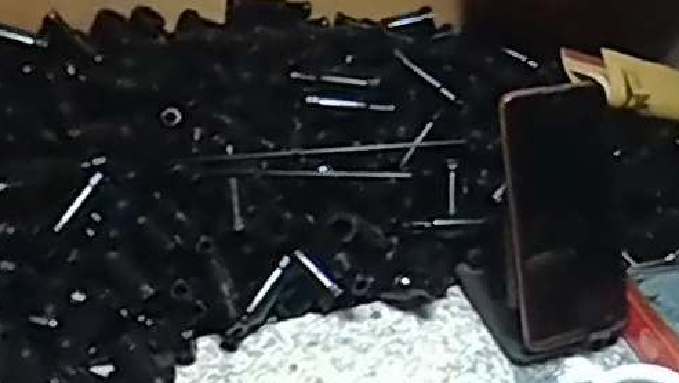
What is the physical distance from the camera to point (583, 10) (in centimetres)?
76.5

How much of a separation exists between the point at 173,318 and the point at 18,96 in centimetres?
21.1

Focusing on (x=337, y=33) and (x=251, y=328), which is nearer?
(x=251, y=328)

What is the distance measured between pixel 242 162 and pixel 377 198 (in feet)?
0.331

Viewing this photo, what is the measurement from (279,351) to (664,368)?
0.253 meters

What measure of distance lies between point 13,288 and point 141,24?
260mm

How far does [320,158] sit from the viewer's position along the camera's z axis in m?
0.656

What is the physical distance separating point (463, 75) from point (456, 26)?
0.259 ft

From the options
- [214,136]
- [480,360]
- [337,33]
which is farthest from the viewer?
[337,33]

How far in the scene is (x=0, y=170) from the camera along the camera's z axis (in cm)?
64.9

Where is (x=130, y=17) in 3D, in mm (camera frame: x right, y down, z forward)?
(-163, -139, 767)

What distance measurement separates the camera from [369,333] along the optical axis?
2.097ft

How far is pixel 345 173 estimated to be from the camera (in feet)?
2.168

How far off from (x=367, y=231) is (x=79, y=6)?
0.957 feet

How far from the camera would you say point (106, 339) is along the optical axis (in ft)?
1.971

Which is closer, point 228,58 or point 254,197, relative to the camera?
point 254,197

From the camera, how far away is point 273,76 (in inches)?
28.27

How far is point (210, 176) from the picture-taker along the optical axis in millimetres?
651

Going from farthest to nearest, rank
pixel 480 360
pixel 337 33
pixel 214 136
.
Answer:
pixel 337 33, pixel 214 136, pixel 480 360

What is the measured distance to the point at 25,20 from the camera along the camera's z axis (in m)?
0.753

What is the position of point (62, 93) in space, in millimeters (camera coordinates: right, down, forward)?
(-197, -72, 709)

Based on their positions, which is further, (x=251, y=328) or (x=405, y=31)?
(x=405, y=31)

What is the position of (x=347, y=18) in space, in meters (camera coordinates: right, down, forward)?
(0.008, -0.151, 0.807)
